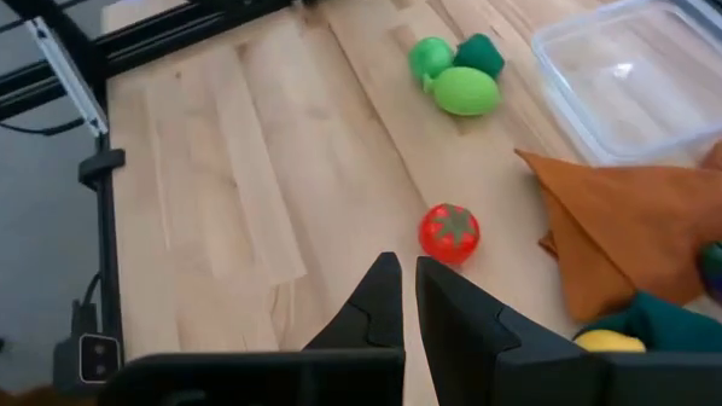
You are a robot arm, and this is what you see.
Estimate the camera's range to point (718, 202). Answer: 11.9in.
Which one is more distant from the lens: point (432, 384) or point (400, 155)? Answer: Point (400, 155).
Can you tell how far point (407, 92) is from the camera? Answer: 18.8in.
Tell me: point (227, 179) or point (425, 230), which is nearer the camera? Answer: Point (425, 230).
What is the depth value of point (452, 325)? Answer: 2.8in.
So how far is point (425, 230) from point (227, 179)? Answer: 9.7in.
